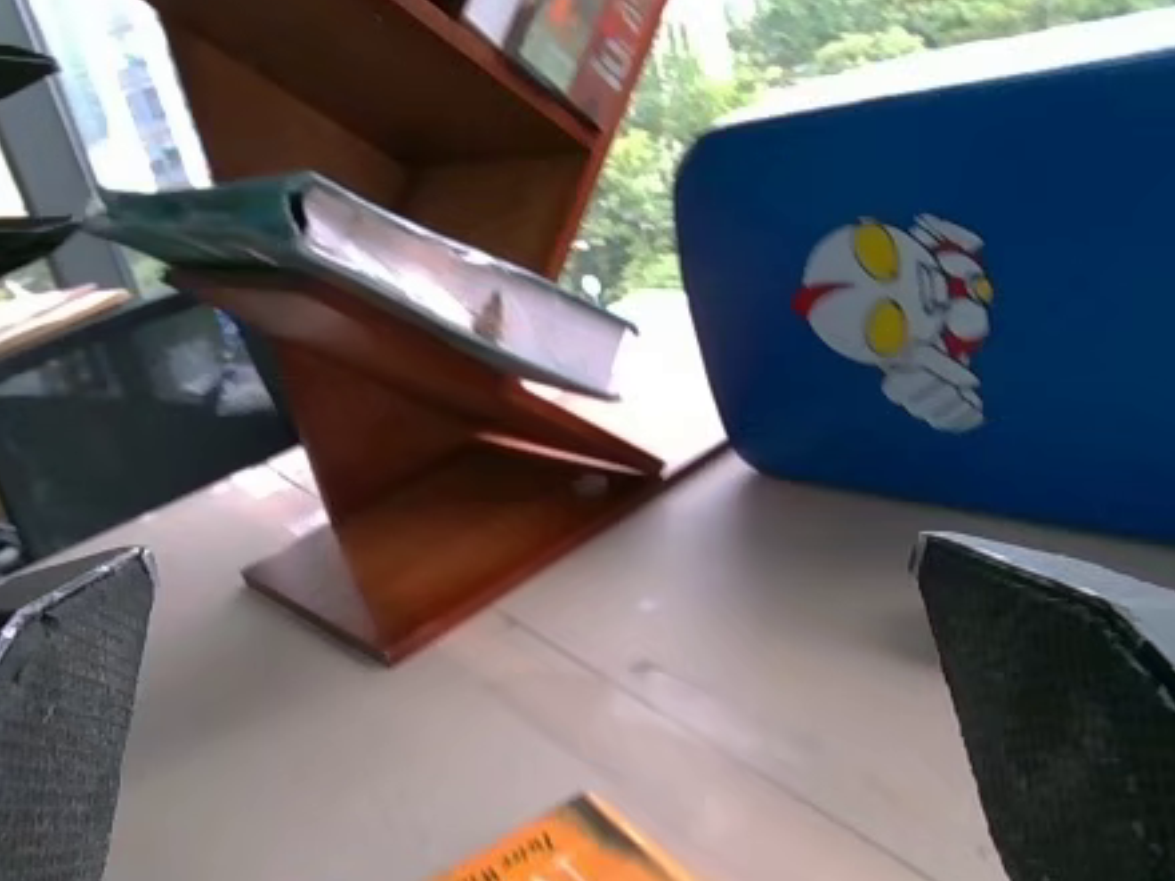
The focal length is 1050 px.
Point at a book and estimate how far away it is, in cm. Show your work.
Pixel: (530, 327)
Edge pixels: (159, 192), (621, 342)
Size in pixels = √((621 − 159)² + (342 − 192)²) = 486 px
True size ≈ 20.5 cm
Depth = focal length × true size ÷ size in pixels = 1050 × 20.5 ÷ 486 = 44.3 cm
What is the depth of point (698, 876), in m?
0.28
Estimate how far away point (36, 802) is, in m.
0.07
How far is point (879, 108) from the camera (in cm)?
37.0
